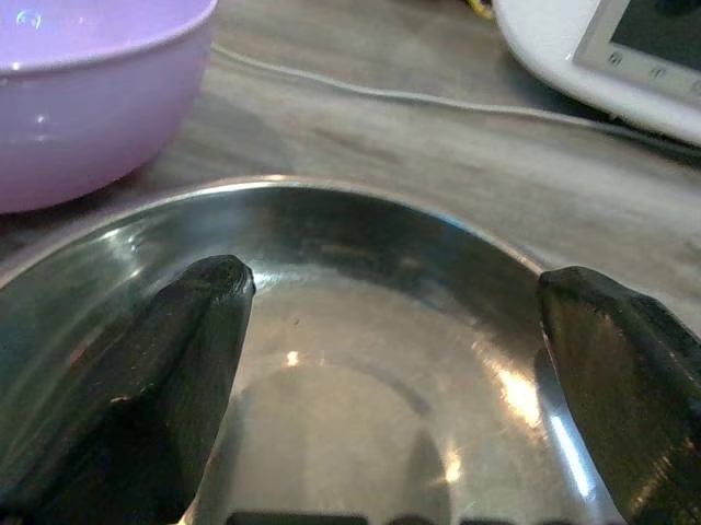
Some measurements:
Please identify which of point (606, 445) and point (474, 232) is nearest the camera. point (606, 445)
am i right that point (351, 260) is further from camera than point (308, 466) yes
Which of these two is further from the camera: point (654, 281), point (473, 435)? point (654, 281)
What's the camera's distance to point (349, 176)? around 0.198 metres
